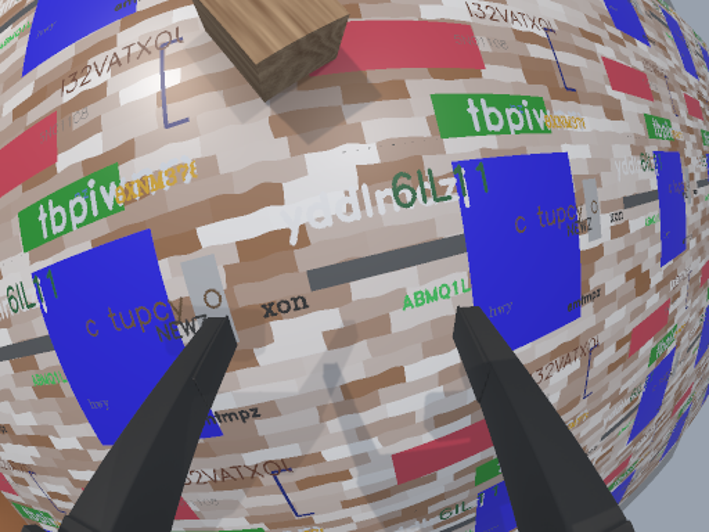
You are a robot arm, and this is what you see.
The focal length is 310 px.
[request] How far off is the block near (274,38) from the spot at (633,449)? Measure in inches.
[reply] roughly 29 in
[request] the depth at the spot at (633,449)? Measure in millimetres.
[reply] roughly 326 mm
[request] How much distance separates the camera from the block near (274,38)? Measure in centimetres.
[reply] roughly 11 cm
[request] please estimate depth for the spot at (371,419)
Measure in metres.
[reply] roughly 0.20 m
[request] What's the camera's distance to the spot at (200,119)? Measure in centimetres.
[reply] roughly 15 cm
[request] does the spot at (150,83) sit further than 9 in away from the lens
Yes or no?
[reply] no
